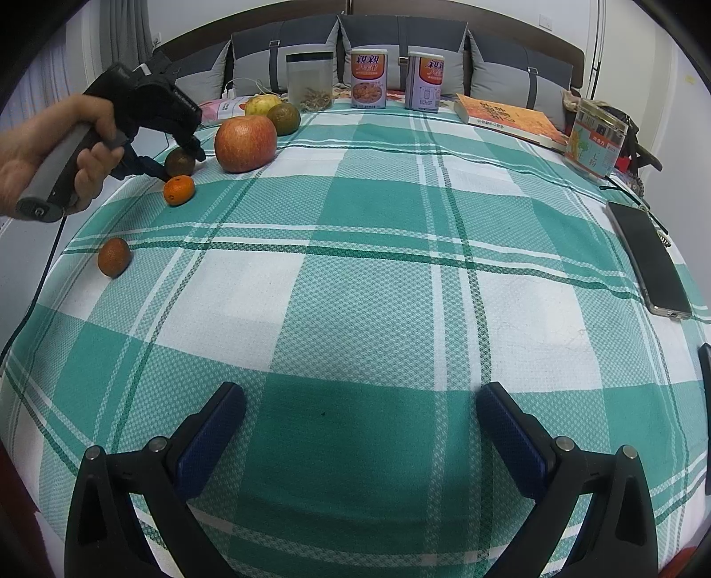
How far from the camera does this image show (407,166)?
0.782 ft

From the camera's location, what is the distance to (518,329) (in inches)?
5.09

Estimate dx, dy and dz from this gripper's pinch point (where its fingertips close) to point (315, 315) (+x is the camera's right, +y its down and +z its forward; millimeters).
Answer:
(-23, -32, 7)

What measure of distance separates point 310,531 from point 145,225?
0.278 meters

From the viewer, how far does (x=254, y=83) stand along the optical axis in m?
0.904

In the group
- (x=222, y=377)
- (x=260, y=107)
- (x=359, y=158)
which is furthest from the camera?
(x=260, y=107)

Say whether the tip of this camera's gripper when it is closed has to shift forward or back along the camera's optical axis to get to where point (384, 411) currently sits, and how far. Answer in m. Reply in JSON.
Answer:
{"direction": "back", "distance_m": 0.022}

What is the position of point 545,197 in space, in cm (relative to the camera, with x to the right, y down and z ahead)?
(19.2, -11.1, 21.8)

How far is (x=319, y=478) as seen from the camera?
3.54 inches

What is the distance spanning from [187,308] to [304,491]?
0.117 meters

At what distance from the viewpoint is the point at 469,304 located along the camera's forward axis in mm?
140

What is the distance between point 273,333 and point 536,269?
0.169m

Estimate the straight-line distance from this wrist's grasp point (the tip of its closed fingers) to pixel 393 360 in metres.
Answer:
0.020

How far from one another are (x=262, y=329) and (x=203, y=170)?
0.250 metres

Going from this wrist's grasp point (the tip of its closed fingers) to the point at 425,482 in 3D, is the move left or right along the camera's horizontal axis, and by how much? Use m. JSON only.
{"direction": "right", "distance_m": 0.024}

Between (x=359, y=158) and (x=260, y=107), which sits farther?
(x=260, y=107)

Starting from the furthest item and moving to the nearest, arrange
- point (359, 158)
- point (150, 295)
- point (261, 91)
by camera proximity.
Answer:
point (261, 91) > point (359, 158) > point (150, 295)

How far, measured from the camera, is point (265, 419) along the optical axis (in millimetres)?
104

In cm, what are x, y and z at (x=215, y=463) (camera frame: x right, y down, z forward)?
(-5.0, 5.4, 7.3)

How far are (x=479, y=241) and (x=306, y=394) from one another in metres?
0.147

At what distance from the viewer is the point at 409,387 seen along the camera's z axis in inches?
4.45

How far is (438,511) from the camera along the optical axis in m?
0.080

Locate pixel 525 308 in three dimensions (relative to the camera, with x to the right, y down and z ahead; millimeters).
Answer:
(95, 2, 137)

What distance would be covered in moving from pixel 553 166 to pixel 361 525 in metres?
0.451

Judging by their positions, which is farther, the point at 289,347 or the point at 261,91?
the point at 261,91

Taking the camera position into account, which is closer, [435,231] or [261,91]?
[435,231]

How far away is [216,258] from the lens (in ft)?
0.534
